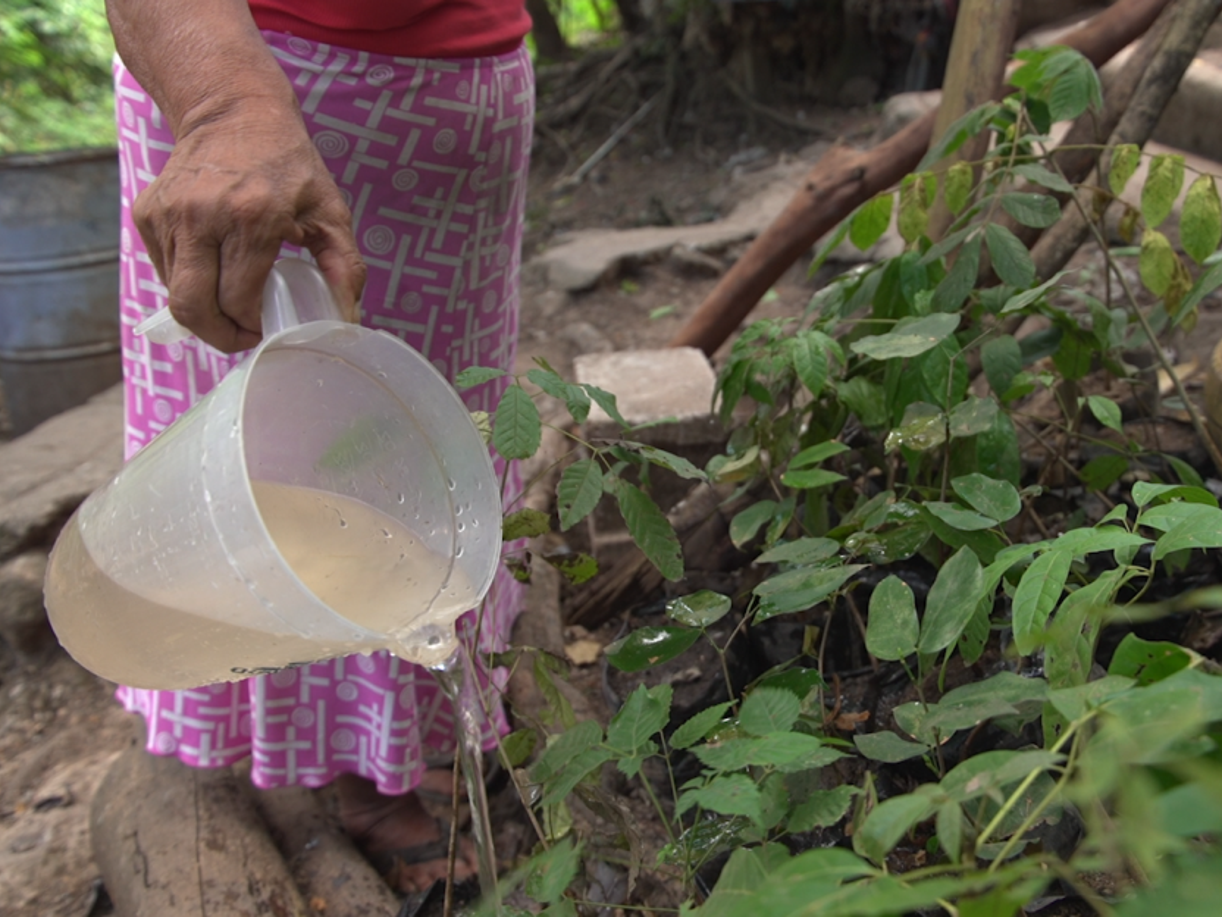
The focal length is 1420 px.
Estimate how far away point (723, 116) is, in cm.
430.6
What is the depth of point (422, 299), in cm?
132.4
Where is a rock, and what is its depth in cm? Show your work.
Location: (655, 243)
Opposite edges: (535, 269), (795, 188)
Span in the image = sqrt((795 - 535)^2 + (269 - 188)^2) = 272 px
Actual span: about 60.0 cm
Distance from the camera = focal length * actual span / span in the image = 1420 * 60.0 / 272 = 313.2 cm
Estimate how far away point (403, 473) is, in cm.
110.4
